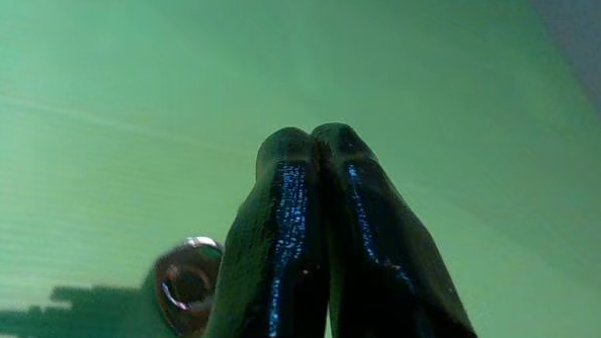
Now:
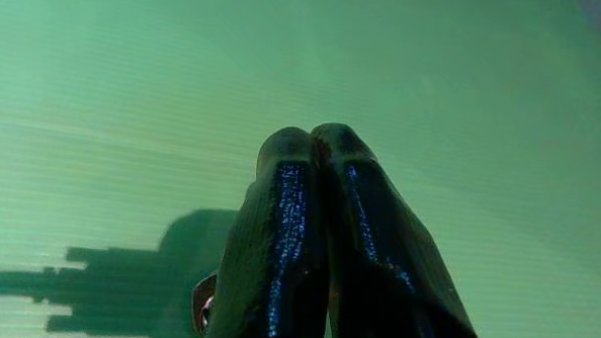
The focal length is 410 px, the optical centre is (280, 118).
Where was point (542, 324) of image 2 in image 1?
[509, 297]
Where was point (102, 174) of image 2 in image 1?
[141, 150]
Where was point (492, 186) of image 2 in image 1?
[469, 183]
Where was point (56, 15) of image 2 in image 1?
[101, 22]
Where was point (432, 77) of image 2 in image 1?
[418, 89]
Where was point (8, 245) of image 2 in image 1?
[68, 200]
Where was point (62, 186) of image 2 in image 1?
[109, 158]
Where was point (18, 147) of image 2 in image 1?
[74, 125]
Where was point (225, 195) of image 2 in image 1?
[240, 174]
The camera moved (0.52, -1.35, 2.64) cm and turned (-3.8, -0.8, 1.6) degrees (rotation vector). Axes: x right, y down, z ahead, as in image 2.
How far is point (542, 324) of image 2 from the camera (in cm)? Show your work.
Same point in image 1: (509, 297)
Lens distortion: small
With the camera's turn undone = (509, 297) rotated by (3.8, 0.8, -1.6) degrees = (515, 260)
Shift in y = 260 − 324 = -64 px
Pixels from centre = 260 − 118 = 142 px
Depth = (focal length × move down − pixels from centre × move ahead) ÷ shift = (410 × (-1.35) − 142 × 2.64) ÷ (-64) = (-553.5 − 374.88) ÷ (-64) = -928.38 ÷ (-64) = 14.5 cm
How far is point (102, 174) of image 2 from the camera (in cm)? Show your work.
Same point in image 1: (141, 150)
Lens distortion: small
With the camera's turn undone = (141, 150) rotated by (3.8, 0.8, -1.6) degrees = (148, 126)
Shift in y = 126 − 174 = -48 px
Pixels from centre = 126 − 118 = 8 px
Depth = (focal length × move down − pixels from centre × move ahead) ÷ shift = (410 × (-1.35) − 8 × 2.64) ÷ (-48) = (-553.5 − 21.12) ÷ (-48) = -574.62 ÷ (-48) = 12.0 cm
